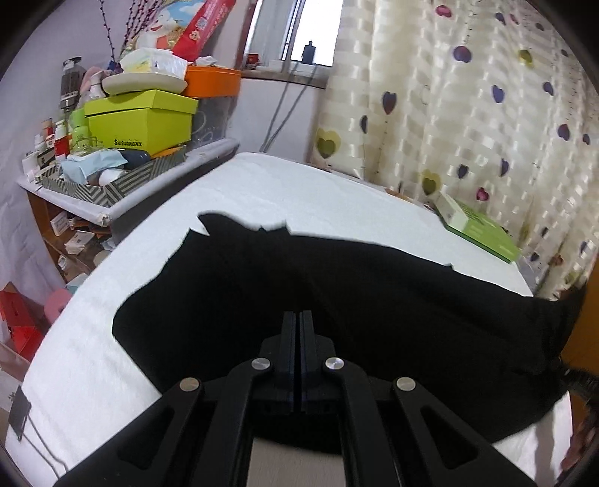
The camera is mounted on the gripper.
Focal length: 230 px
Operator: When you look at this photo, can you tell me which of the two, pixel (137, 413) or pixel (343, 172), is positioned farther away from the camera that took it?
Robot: Measured from the camera, the farther of pixel (137, 413) and pixel (343, 172) is pixel (343, 172).
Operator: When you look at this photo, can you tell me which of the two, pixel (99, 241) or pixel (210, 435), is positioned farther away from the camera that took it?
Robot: Measured from the camera, the farther of pixel (99, 241) and pixel (210, 435) is pixel (99, 241).
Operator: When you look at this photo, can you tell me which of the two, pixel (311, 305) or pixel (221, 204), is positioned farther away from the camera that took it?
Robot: Measured from the camera, the farther of pixel (311, 305) and pixel (221, 204) is pixel (221, 204).
